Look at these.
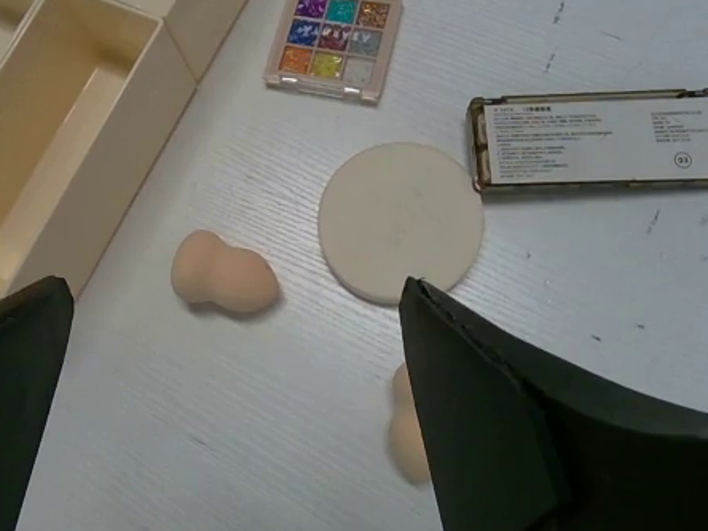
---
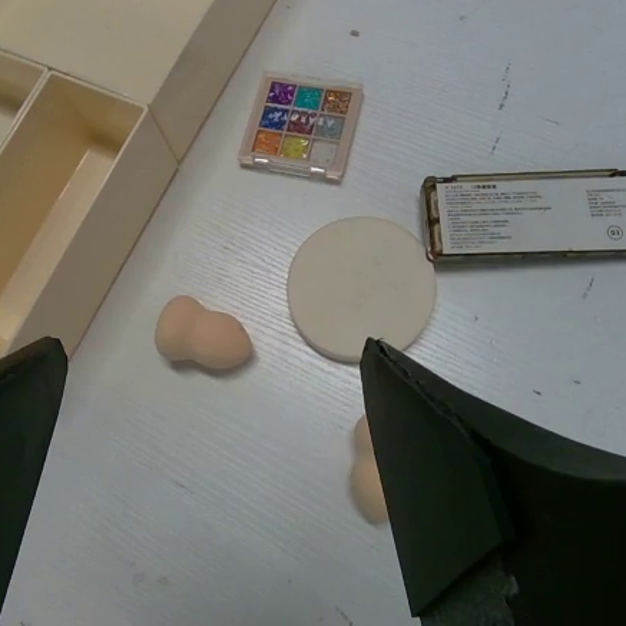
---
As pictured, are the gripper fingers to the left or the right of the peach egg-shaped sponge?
right

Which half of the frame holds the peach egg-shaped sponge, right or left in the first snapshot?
left

